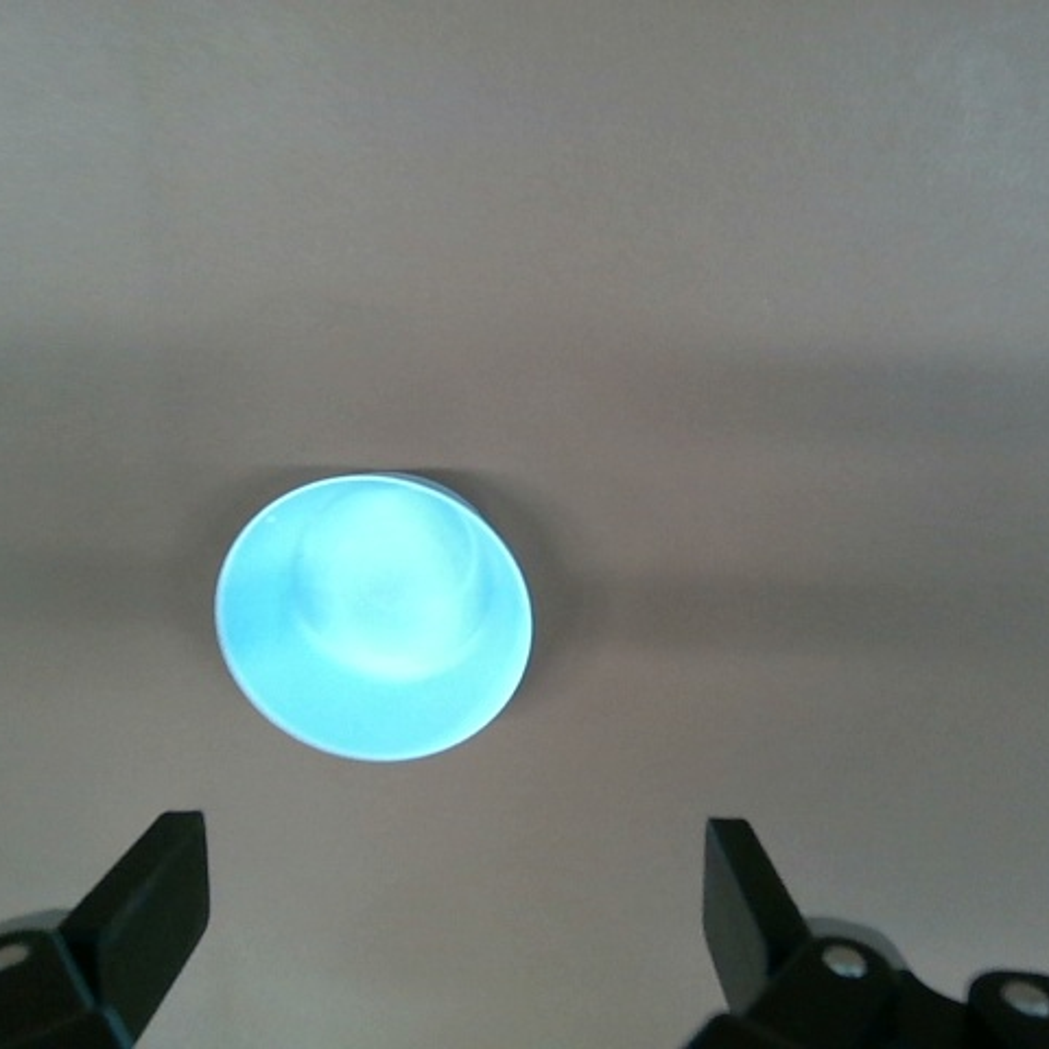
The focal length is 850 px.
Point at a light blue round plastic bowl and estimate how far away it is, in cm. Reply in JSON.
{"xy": [374, 615], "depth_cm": 36.8}
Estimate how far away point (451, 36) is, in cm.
29.2
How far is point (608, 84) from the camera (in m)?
0.297
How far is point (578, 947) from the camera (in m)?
0.431
